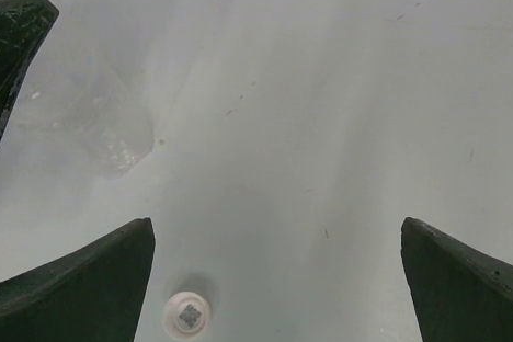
Input: Would the bottle at pixel (75, 97) have to move rightward in the image to sit directly above or below the small round white plastic cap at pixel (187, 310)?
A: no
B: yes
Output: B: yes
Input: In a copy of this image mirrored top-to-bottom, is the bottle at pixel (75, 97) to the right or left of the small round white plastic cap at pixel (187, 310)?
A: right
B: left
Output: B: left
